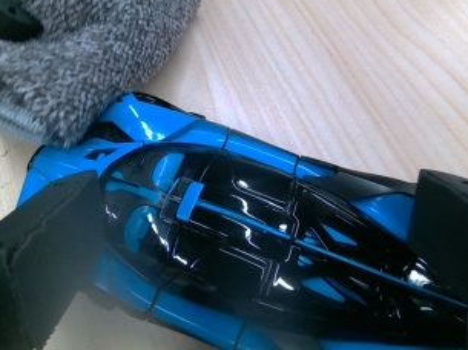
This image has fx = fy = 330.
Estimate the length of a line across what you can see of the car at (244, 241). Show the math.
True size ~ 13.6 cm
Opposite edges: (27, 168), (465, 316)
Size in the image = sqrt((465 - 27)**2 + (316 - 168)**2) = 462 px
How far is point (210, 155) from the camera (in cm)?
10.4
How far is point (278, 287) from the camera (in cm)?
8.4
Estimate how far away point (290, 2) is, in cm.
17.1
